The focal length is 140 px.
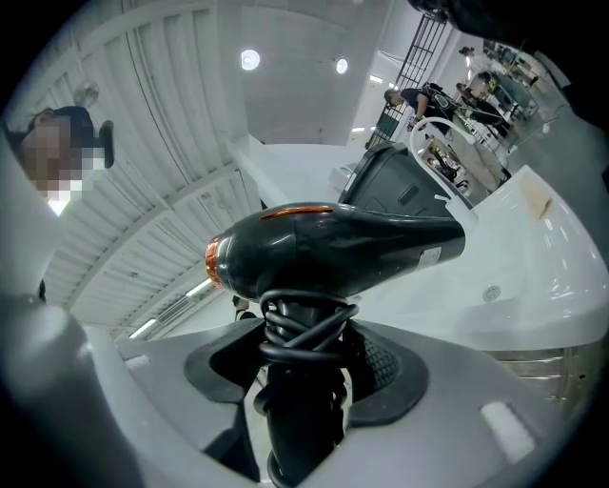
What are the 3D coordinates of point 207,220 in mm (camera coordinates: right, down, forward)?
(-1654, -451, 2190)

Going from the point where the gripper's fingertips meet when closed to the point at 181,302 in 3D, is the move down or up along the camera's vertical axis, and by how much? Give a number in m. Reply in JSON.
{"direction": "down", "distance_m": 1.454}

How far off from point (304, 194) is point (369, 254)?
3.246 feet

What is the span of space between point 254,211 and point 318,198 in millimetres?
1830

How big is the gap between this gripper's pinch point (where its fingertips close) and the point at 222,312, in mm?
4728

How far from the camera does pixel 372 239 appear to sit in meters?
0.09

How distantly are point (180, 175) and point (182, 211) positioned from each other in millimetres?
569

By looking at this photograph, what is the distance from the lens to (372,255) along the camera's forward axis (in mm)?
92

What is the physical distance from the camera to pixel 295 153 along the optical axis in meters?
2.61

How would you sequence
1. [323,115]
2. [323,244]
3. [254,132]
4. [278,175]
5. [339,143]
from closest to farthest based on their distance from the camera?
[323,244], [278,175], [254,132], [323,115], [339,143]

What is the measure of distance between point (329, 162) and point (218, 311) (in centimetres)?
482.6

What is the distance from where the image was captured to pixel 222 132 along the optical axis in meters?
1.27

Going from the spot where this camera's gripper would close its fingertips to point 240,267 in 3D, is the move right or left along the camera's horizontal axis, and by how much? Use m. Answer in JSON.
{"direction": "left", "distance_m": 0.038}

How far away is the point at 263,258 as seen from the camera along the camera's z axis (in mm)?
94

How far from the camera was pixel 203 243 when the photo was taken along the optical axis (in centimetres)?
249.2

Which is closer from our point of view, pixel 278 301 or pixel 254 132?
pixel 278 301

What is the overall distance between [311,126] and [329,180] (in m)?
4.22

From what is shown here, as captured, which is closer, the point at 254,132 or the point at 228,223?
the point at 228,223

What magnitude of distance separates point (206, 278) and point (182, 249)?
46.67 inches

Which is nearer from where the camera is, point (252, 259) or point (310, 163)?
point (252, 259)

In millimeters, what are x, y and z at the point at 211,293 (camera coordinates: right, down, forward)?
(-2869, 1440, 3917)

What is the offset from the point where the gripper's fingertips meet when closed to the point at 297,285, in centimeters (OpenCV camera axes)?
(0.2, -2.6, -0.9)

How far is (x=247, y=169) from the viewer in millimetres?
1281

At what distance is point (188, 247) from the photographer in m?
2.27

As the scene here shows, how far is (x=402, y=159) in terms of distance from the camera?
604 mm

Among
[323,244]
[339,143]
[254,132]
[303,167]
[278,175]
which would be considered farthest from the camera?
[339,143]

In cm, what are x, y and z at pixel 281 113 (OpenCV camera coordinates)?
(-71.7, -419.9, 355.5)
